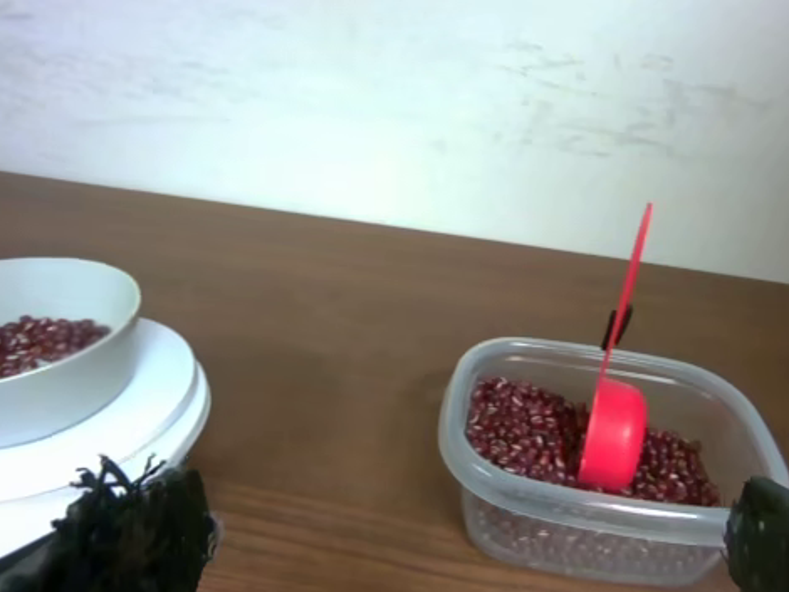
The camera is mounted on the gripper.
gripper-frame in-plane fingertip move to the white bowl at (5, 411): Left 0.203 m, down 0.068 m.
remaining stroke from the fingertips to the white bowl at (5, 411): 0.118 m.
